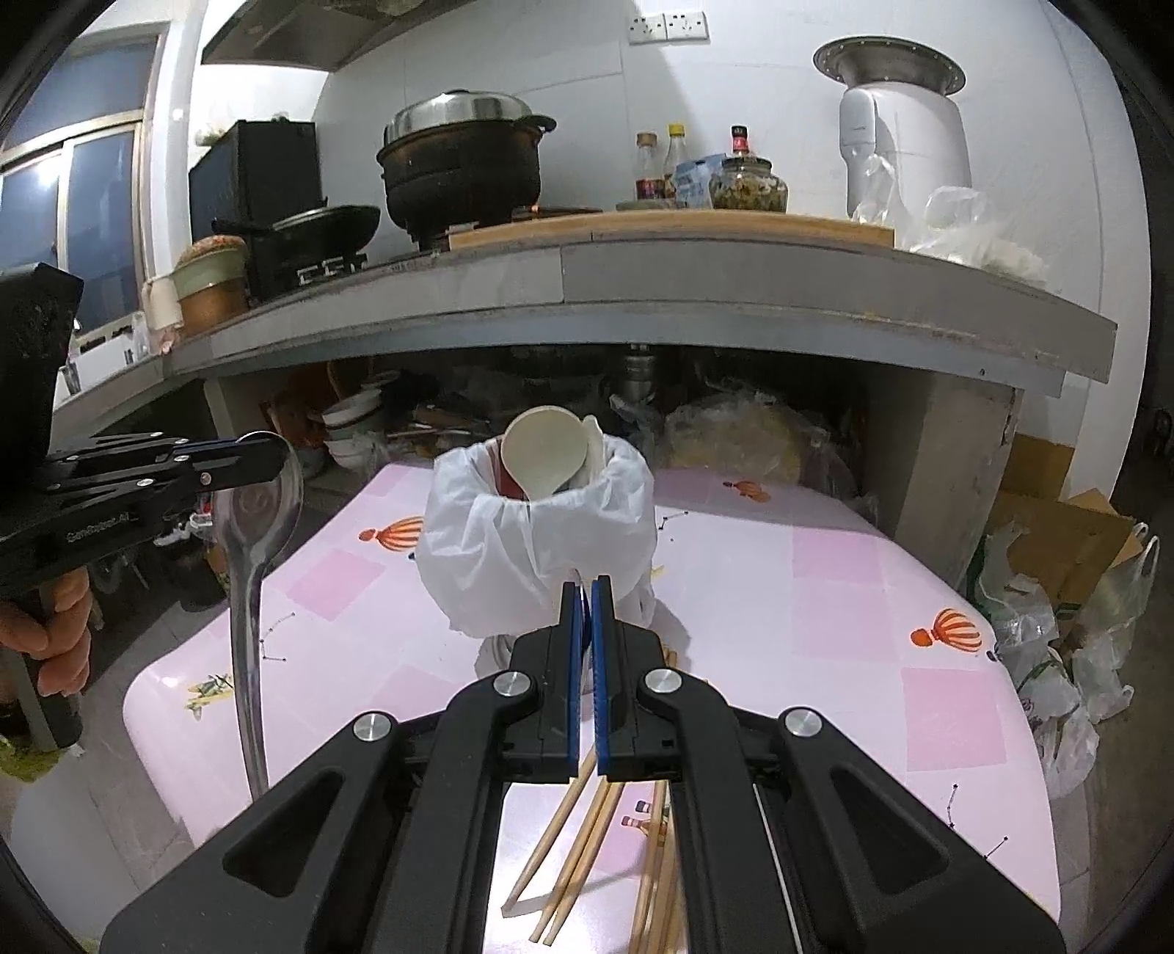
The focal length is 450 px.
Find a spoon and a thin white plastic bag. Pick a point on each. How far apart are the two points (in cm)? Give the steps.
Spoon: at (544, 445), depth ≈ 30.1 cm
Thin white plastic bag: at (495, 561), depth ≈ 23.4 cm
Offset in the image plane ≈ 7.0 cm
Depth offset = 30.1 - 23.4 = 6.7 cm
Straight-line distance = √(offset in the image plane² + depth offset²) = √(7.0² + 6.7²) = 9.7 cm
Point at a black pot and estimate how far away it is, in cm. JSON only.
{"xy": [454, 173], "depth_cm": 54.5}
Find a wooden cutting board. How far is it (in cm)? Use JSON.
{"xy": [650, 223], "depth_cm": 35.8}
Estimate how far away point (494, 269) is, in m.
0.42
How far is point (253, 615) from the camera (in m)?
0.15
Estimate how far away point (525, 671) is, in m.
0.09
